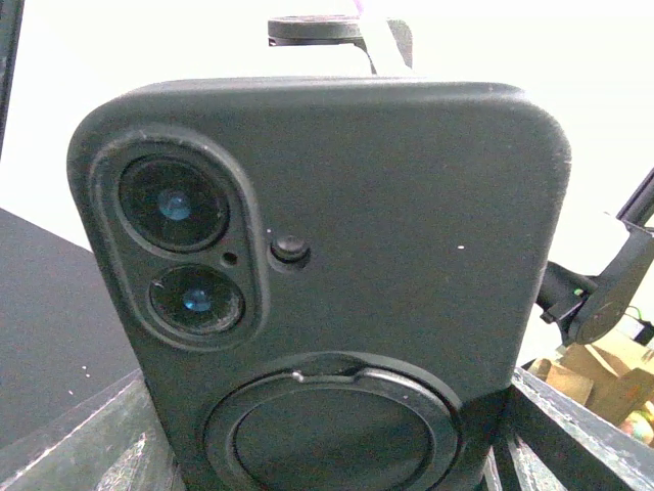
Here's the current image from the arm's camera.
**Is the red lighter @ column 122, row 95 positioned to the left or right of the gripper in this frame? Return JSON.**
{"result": null}

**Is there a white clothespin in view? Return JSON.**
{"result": false}

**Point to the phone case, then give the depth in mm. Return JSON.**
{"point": [409, 256], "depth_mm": 68}

